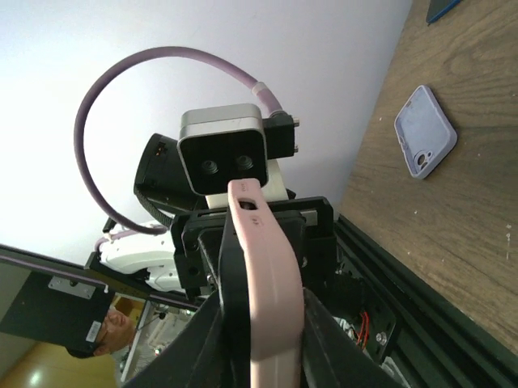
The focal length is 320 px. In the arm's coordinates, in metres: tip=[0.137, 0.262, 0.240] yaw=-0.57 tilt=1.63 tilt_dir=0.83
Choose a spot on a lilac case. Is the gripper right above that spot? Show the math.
Lilac case: pixel (426, 137)
Where the gripper would land: right of the picture
Error right in the picture: about 0.094 m, after correcting for the viewing angle (in raw pixels, the point is left of the landing spot)
Error up in the picture: about 0.359 m
Picture right, in the arm's axes = (cos(yaw), sin(yaw)) = (cos(-0.57), sin(-0.57)) = (0.842, -0.540)
Picture up, in the arm's axes = (-sin(yaw), cos(yaw)) = (0.540, 0.842)
Move = error right * picture right + error up * picture up = 0.094 * (0.842, -0.540) + 0.359 * (0.540, 0.842) = (0.273, 0.252) m
New position = tip + move = (0.137, 0.262) + (0.273, 0.252) = (0.410, 0.514) m
Distance to move = sqrt(0.273^2 + 0.252^2) = 0.372 m
Lined up (within 0.02 m)? 0.372 >= 0.02, so no
